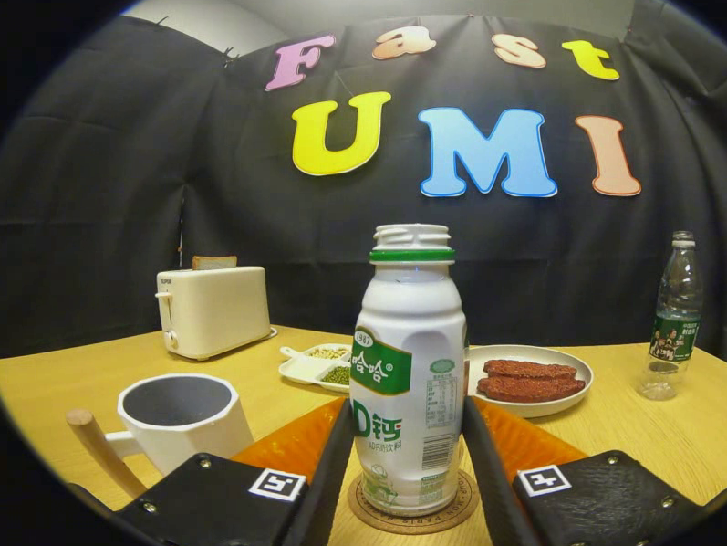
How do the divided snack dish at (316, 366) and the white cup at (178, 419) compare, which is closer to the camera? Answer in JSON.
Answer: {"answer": "white cup"}
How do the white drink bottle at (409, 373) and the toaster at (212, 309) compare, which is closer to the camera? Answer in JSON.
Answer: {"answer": "white drink bottle"}
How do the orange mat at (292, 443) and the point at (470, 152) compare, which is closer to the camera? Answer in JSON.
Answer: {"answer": "orange mat at (292, 443)"}
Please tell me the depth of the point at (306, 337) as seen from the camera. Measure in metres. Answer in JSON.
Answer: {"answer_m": 0.629}
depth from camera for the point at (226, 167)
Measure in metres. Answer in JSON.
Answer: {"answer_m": 1.006}
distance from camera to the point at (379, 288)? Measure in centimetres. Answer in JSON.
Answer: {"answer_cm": 11.6}
